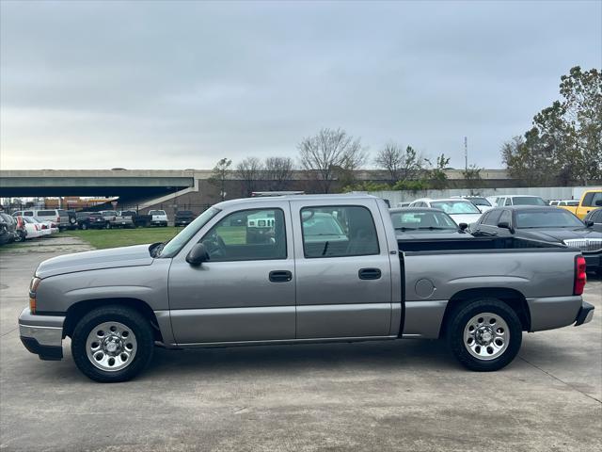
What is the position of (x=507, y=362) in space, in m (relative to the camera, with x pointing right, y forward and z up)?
(2.13, 6.40, -1.40)

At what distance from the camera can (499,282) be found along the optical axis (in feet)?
20.7

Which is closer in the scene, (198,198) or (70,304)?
(70,304)

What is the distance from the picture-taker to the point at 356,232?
6.34 meters

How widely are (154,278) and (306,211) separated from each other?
1648mm

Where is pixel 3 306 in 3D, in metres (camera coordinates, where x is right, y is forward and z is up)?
(-5.23, 10.90, -1.41)

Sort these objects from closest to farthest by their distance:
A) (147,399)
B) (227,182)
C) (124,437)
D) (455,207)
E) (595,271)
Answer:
(124,437) → (147,399) → (595,271) → (455,207) → (227,182)

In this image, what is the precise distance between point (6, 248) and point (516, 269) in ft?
82.1

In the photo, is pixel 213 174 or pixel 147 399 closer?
pixel 147 399

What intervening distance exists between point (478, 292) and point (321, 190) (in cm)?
5911

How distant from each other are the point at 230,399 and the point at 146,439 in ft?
3.41

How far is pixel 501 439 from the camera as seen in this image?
462cm

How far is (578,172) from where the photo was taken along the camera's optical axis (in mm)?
50125

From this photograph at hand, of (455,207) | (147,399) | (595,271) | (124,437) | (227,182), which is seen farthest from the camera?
(227,182)

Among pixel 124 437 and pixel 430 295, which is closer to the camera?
pixel 124 437

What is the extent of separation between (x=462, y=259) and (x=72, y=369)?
14.1 feet

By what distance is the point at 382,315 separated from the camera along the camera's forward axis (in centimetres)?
619

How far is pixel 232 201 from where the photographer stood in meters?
6.58

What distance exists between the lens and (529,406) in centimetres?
536

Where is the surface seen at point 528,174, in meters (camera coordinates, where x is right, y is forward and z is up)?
(21.03, 57.44, 4.75)

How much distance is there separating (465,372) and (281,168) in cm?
6304

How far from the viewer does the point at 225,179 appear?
235 feet

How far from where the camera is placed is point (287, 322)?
611 cm
